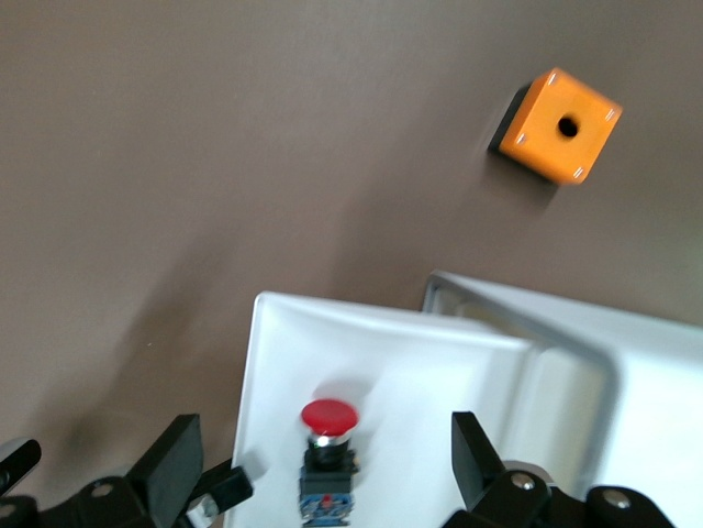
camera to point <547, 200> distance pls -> 0.454 m
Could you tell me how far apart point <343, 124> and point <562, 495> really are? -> 0.380 m
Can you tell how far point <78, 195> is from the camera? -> 0.410 m
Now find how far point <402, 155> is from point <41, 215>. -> 0.360 m
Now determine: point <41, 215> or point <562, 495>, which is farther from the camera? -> Point <41, 215>
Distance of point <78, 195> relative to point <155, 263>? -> 0.096 m
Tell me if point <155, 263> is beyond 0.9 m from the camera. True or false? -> False
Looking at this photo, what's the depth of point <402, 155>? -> 0.433 m
